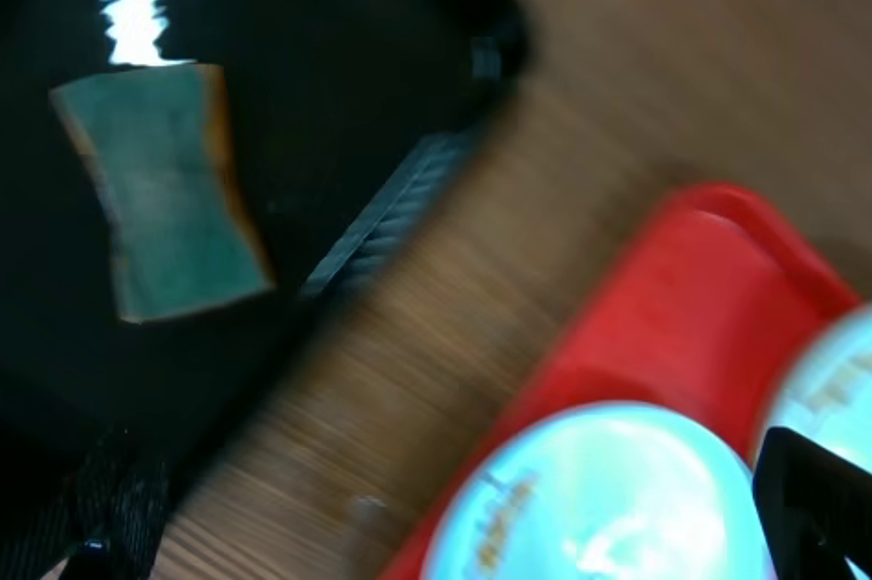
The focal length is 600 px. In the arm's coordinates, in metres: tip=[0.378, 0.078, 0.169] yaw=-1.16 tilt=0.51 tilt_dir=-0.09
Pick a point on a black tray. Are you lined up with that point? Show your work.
Black tray: at (355, 22)
Spot straight below the gripper: (355, 319)
Gap right in the picture ≈ -0.002 m
Gap up in the picture ≈ 0.131 m
Picture right, in the arm's axes = (cos(yaw), sin(yaw)) = (cos(-1.16), sin(-1.16)) = (0.399, -0.917)
Picture up, in the arm's axes = (-sin(yaw), cos(yaw)) = (0.917, 0.399)
Move = gap right × picture right + gap up × picture up = -0.002 × (0.399, -0.917) + 0.131 × (0.917, 0.399) = (0.119, 0.054) m
New position = tip + move = (0.378, 0.078) + (0.119, 0.054) = (0.497, 0.132) m
Length of the move = √(0.119² + 0.054²) = 0.131 m
Lined up (within 0.02 m)? 0.131 ≥ 0.02, so no
